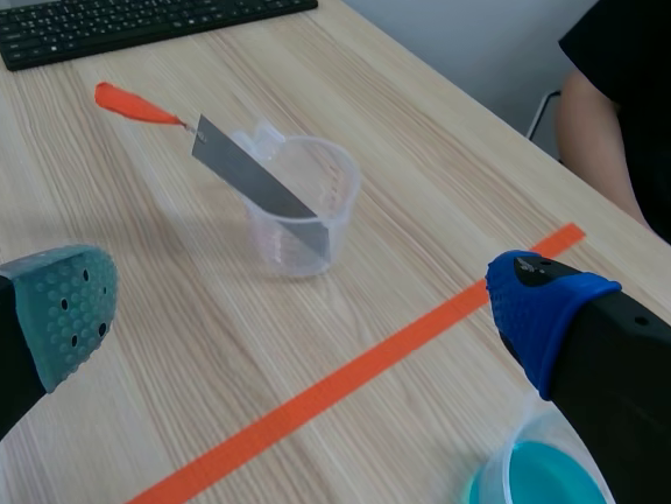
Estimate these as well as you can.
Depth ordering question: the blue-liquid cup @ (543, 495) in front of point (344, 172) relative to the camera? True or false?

true

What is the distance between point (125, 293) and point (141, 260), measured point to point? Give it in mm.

33mm

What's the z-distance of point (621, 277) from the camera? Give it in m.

0.413m

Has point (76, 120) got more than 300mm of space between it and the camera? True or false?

true

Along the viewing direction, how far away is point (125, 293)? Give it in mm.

366mm

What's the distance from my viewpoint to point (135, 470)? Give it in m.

0.290m

